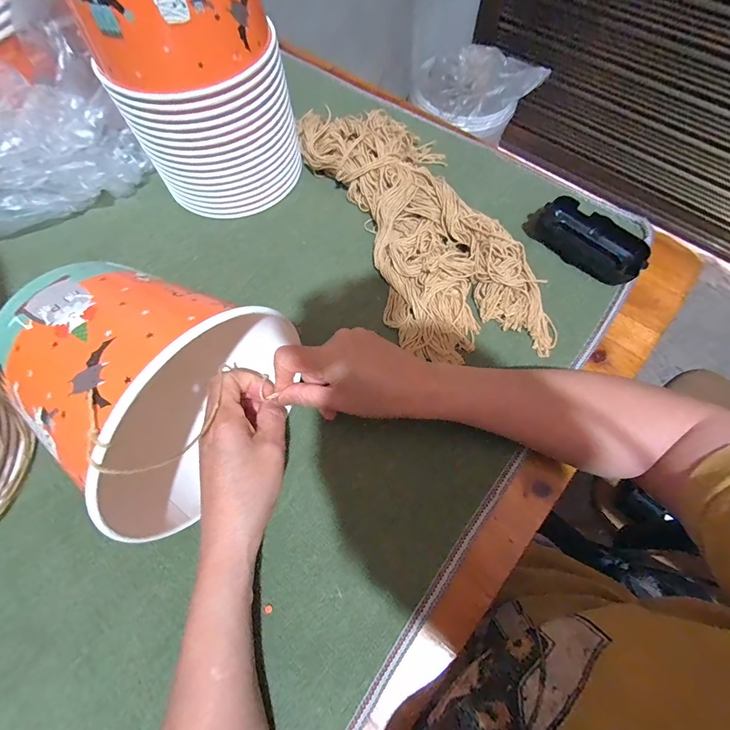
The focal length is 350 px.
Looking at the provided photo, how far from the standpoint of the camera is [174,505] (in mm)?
261

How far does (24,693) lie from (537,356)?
1.563ft

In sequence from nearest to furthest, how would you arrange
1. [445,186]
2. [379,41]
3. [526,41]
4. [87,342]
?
[87,342]
[445,186]
[379,41]
[526,41]

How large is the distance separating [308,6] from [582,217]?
0.800m

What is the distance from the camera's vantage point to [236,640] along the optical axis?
21.6 cm

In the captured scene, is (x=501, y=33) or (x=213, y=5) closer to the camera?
(x=213, y=5)

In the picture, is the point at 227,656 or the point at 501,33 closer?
the point at 227,656

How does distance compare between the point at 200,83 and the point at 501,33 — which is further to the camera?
the point at 501,33

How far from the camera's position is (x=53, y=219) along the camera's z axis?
0.408m

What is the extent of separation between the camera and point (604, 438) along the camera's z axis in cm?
27.0

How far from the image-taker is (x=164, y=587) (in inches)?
10.64

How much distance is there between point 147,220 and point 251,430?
32.3 cm

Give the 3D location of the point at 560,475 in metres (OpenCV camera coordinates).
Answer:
(0.169, 0.095, 0.307)

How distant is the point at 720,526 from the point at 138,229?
58.6 centimetres

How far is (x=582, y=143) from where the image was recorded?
1.276 m

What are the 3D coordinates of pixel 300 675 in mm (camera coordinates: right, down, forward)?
(-46, 220, 251)

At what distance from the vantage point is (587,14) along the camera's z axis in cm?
105.4

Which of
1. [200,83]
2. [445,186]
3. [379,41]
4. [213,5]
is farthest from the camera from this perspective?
[379,41]

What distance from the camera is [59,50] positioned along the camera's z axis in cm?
32.9

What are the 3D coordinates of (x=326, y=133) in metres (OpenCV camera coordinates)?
(-0.044, -0.263, 0.402)

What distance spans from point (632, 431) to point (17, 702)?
1.568 feet

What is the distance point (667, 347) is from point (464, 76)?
1.023 metres

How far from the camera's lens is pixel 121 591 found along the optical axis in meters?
0.269
